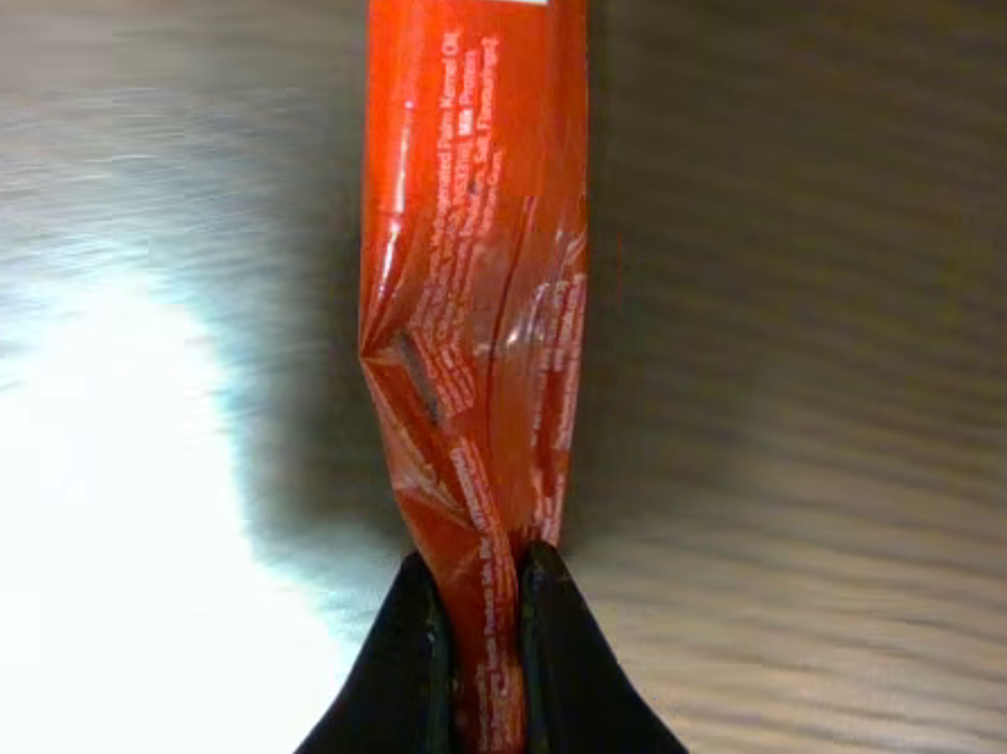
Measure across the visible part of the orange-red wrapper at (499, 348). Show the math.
Actual size ~ 2.5 cm
Opposite edges: (361, 348), (580, 348)
Size in the image = 580 - 361 = 219 px
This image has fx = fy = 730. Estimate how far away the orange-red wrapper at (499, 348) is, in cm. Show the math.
Depth = focal length * actual size / size in the image = 730 * 2.5 / 219 = 8.3 cm
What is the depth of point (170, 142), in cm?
8.4
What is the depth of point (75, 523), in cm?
9.5
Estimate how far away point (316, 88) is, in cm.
8.4
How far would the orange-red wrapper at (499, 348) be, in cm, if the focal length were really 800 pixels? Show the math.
Depth = focal length * actual size / size in the image = 800 * 2.5 / 219 = 9.1 cm
